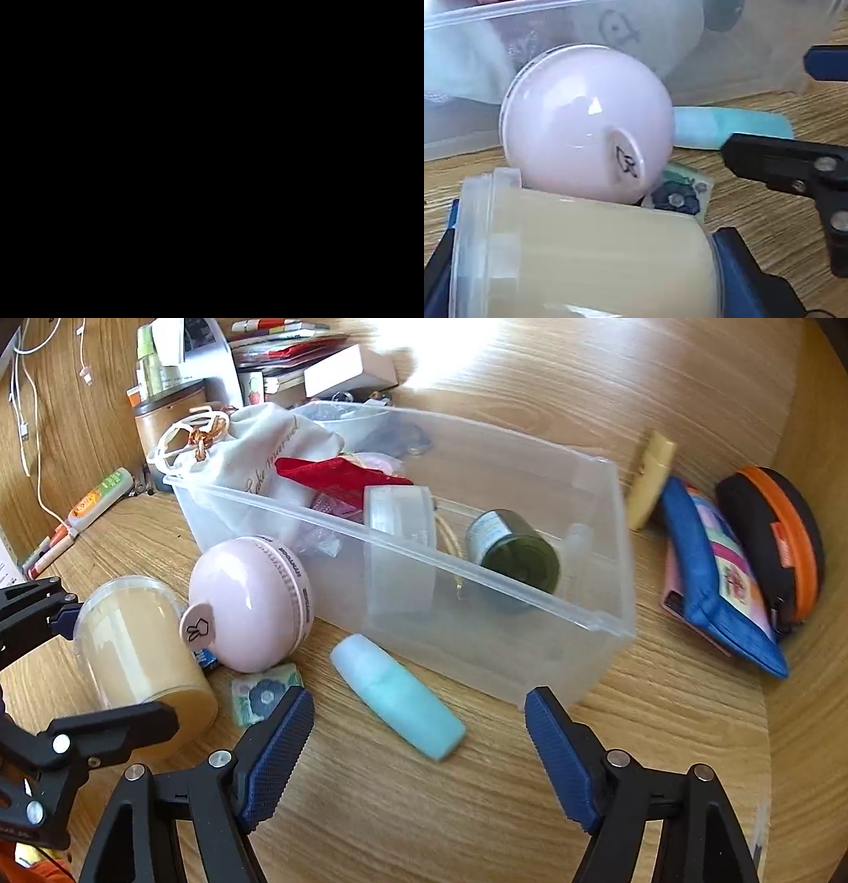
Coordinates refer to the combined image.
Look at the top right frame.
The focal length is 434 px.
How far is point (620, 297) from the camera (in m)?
0.089
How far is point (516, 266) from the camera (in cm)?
8.5
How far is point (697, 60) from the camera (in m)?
0.195
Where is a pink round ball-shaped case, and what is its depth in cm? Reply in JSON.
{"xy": [585, 121], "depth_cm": 13.5}
